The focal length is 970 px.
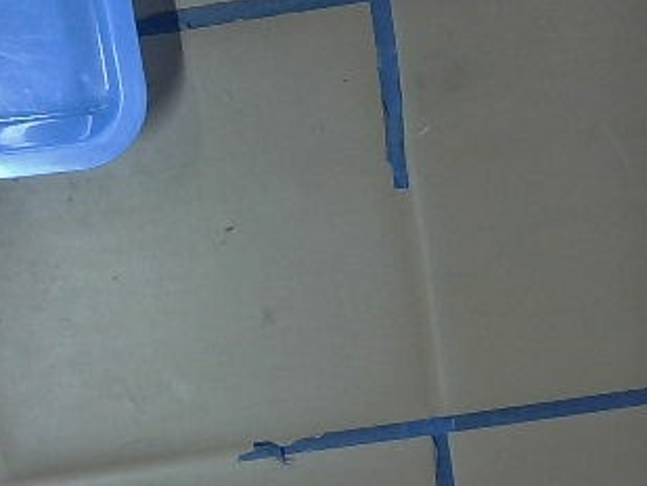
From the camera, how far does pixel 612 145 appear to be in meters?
0.488

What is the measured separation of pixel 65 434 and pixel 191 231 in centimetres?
14.0

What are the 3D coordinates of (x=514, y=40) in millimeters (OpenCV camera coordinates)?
(95, -101, 473)

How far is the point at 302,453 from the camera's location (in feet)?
1.806

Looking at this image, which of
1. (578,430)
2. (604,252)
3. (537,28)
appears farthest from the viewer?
(578,430)

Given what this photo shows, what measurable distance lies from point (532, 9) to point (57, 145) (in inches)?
9.46

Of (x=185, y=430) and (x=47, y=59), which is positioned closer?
(x=47, y=59)

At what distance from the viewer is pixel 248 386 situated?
0.538 metres

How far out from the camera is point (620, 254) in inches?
19.96

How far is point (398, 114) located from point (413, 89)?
0.049 ft

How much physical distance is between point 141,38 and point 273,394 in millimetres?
204

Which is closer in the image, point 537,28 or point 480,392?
point 537,28

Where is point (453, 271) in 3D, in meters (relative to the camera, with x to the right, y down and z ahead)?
(0.069, 0.015, 0.513)

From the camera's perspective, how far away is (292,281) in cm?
51.8

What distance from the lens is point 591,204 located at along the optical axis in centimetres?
49.9

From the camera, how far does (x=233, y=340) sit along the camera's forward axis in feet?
1.739

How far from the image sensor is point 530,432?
0.542m

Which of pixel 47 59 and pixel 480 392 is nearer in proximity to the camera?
pixel 47 59

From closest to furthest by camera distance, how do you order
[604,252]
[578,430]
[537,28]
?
[537,28] < [604,252] < [578,430]

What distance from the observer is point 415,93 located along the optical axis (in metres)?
0.483

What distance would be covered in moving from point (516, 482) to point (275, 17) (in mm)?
291

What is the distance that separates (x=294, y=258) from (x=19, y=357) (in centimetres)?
16.0

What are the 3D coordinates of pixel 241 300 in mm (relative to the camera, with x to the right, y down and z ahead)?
(-43, 31, 523)
